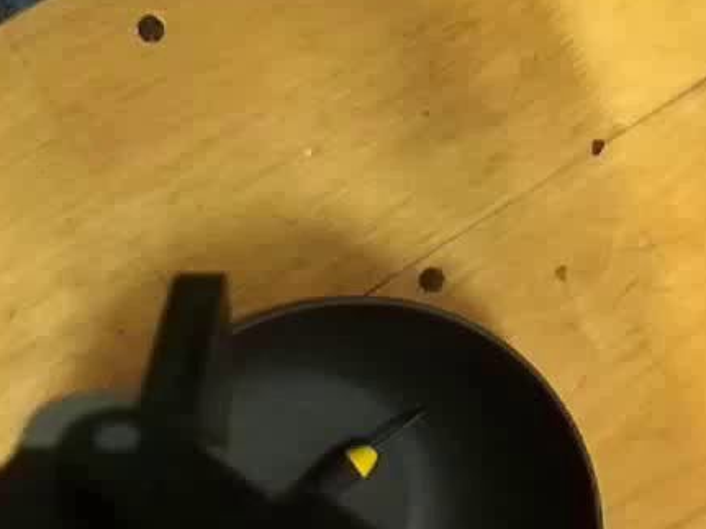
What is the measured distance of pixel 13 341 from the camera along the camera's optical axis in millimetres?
408

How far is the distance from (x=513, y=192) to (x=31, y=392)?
184mm

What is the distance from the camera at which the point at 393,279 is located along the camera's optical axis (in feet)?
1.42

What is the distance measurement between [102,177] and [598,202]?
0.18 m

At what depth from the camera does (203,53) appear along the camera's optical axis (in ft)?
1.33

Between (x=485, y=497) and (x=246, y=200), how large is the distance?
0.13 meters

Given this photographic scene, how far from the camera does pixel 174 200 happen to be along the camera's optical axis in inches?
16.21

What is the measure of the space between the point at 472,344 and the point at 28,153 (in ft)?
0.53

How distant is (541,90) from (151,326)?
163 mm

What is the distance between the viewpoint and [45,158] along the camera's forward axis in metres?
0.40

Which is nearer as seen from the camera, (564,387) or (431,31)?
(431,31)

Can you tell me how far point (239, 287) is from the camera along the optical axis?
0.42 metres

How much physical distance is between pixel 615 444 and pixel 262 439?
0.448 ft

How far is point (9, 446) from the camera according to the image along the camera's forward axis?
1.358 ft

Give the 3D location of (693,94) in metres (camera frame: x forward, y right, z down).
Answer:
(0.448, 0.127, -0.064)

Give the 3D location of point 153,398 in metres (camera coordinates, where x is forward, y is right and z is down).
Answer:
(0.126, -0.021, 0.014)

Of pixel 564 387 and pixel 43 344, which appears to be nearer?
pixel 43 344

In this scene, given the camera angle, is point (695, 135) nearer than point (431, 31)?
No

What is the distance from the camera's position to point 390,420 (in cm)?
43.3

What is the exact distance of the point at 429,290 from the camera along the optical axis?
438mm

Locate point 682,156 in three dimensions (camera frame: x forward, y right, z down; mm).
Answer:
(451, 123, -41)
